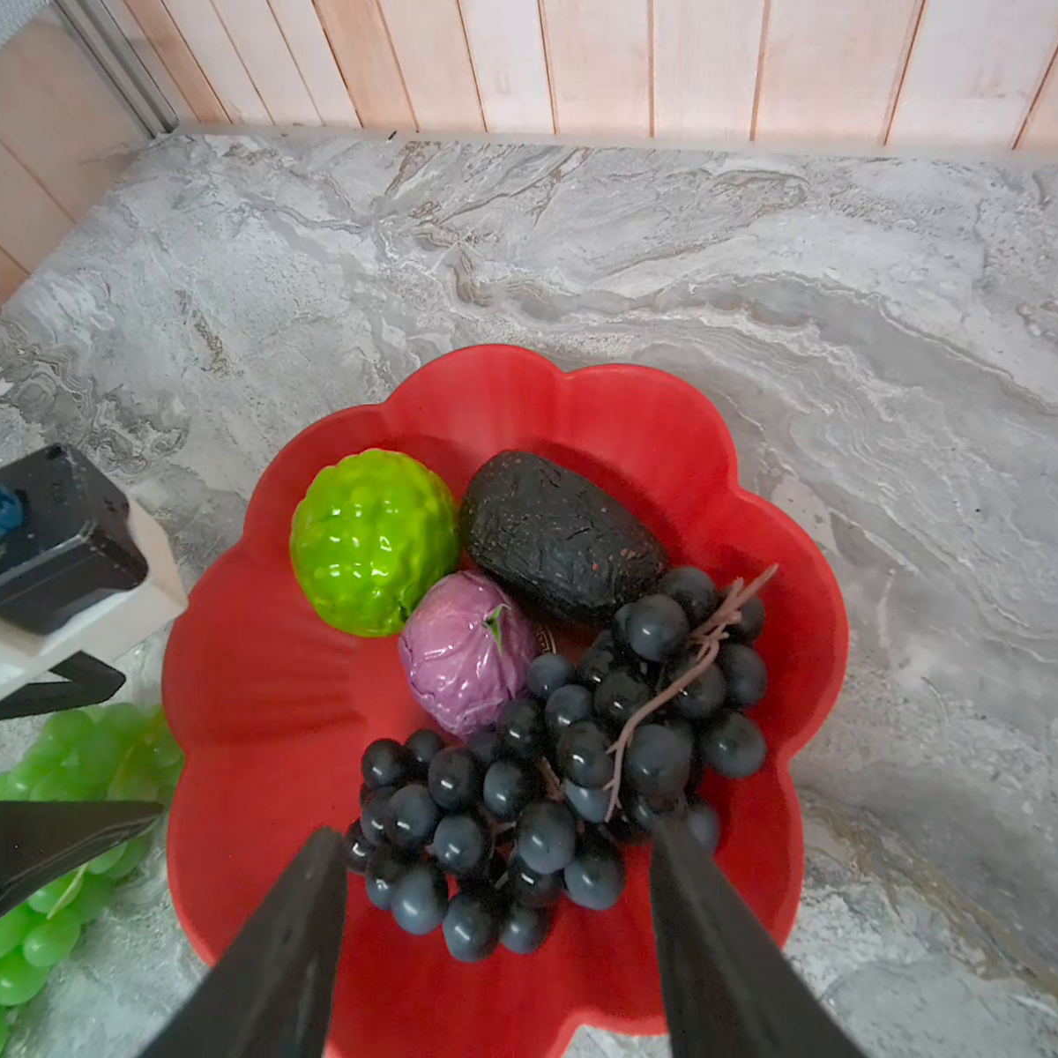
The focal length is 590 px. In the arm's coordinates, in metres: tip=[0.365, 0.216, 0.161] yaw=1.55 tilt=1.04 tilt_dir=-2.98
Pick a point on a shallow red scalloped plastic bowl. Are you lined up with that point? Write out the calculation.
Shallow red scalloped plastic bowl: pixel (282, 692)
Where the gripper would land if it went straight down: (579, 875)
Error right in the picture ≈ -0.131 m
Error up in the picture ≈ 0.070 m
Picture right, in the arm's axes = (cos(yaw), sin(yaw)) = (cos(1.55), sin(1.55)) = (0.021, 1.000)
Picture up, in the arm's axes = (-sin(yaw), cos(yaw)) = (-1.000, 0.021)
Move = error right × picture right + error up × picture up = -0.131 × (0.021, 1.000) + 0.070 × (-1.000, 0.021) = (-0.073, -0.130) m
New position = tip + move = (0.365, 0.216) + (-0.073, -0.130) = (0.292, 0.086) m
Length of the move = √((-0.073)² + (-0.130)²) = 0.149 m
Lined up (within 0.02 m)? 0.149 ≥ 0.02, so no
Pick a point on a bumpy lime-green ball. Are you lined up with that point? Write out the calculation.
Bumpy lime-green ball: pixel (376, 545)
Where the gripper would land if it went straight down: (579, 875)
Error right in the picture ≈ -0.064 m
Error up in the picture ≈ 0.103 m
Picture right, in the arm's axes = (cos(yaw), sin(yaw)) = (cos(1.55), sin(1.55)) = (0.021, 1.000)
Picture up, in the arm's axes = (-sin(yaw), cos(yaw)) = (-1.000, 0.021)
Move = error right × picture right + error up × picture up = -0.064 × (0.021, 1.000) + 0.103 × (-1.000, 0.021) = (-0.104, -0.062) m
New position = tip + move = (0.365, 0.216) + (-0.104, -0.062) = (0.261, 0.154) m
Length of the move = √((-0.104)² + (-0.062)²) = 0.121 m
Lined up (within 0.02 m)? 0.121 ≥ 0.02, so no
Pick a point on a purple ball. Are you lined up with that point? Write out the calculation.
Purple ball: pixel (465, 644)
Where the gripper would land if it went straight down: (579, 875)
Error right in the picture ≈ -0.033 m
Error up in the picture ≈ 0.067 m
Picture right, in the arm's axes = (cos(yaw), sin(yaw)) = (cos(1.55), sin(1.55)) = (0.021, 1.000)
Picture up, in the arm's axes = (-sin(yaw), cos(yaw)) = (-1.000, 0.021)
Move = error right × picture right + error up × picture up = -0.033 × (0.021, 1.000) + 0.067 × (-1.000, 0.021) = (-0.068, -0.032) m
New position = tip + move = (0.365, 0.216) + (-0.068, -0.032) = (0.297, 0.184) m
Length of the move = √((-0.068)² + (-0.032)²) = 0.075 m
Lined up (within 0.02 m)? 0.075 ≥ 0.02, so no
